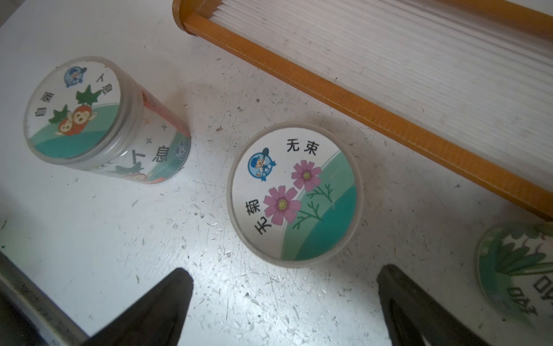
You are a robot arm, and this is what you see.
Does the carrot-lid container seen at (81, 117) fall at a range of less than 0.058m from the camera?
Nope

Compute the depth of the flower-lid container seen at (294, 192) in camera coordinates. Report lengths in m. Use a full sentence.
The distance between the lens and the flower-lid container seen at (294, 192) is 0.117m.

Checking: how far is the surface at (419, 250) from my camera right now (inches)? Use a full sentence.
The surface at (419, 250) sits 7.2in from the camera.

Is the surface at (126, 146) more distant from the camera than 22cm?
Nope

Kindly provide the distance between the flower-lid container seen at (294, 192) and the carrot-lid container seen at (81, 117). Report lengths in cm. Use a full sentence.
A string stretched from the flower-lid container seen at (294, 192) to the carrot-lid container seen at (81, 117) would measure 16.4cm.

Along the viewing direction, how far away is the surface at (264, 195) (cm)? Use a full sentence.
The surface at (264, 195) has a depth from the camera of 11.8cm.

